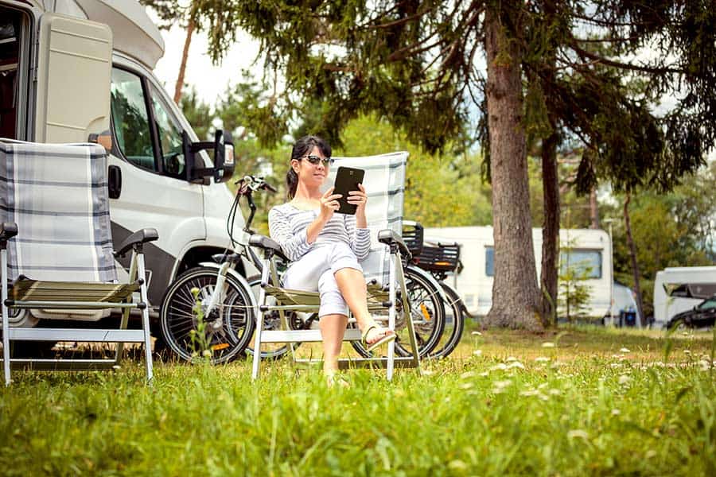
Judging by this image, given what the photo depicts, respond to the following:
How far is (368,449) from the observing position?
2.27 meters

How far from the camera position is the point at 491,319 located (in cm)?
966

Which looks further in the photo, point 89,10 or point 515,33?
point 515,33

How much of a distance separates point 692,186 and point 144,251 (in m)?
33.2

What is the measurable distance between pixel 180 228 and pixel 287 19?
13.2ft

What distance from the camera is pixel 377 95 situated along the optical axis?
10773 mm

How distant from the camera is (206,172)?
6.34 m

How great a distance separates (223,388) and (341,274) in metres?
1.15

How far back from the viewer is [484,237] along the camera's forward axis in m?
21.5

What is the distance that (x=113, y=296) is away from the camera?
14.3ft

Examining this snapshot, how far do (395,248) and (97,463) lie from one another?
7.87ft

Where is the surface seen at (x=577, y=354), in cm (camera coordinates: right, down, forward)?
(162, 85, 660)

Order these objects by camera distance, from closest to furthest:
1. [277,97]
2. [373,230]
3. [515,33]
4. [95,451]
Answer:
[95,451] < [373,230] < [515,33] < [277,97]

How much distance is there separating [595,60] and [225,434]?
9.01 m

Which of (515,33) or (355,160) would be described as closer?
(355,160)

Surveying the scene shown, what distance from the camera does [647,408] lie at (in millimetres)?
2748

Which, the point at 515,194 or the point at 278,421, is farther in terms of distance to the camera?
the point at 515,194

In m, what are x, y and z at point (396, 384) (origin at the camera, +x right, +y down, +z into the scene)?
(0.16, 0.61, 3.71)

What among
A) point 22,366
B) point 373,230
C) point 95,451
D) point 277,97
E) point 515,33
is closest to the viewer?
point 95,451

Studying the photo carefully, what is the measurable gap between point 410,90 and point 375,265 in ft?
20.6

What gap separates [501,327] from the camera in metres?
9.53

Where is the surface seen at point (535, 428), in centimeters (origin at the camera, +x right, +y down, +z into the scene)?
(49, 52, 247)

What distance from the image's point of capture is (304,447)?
234 cm
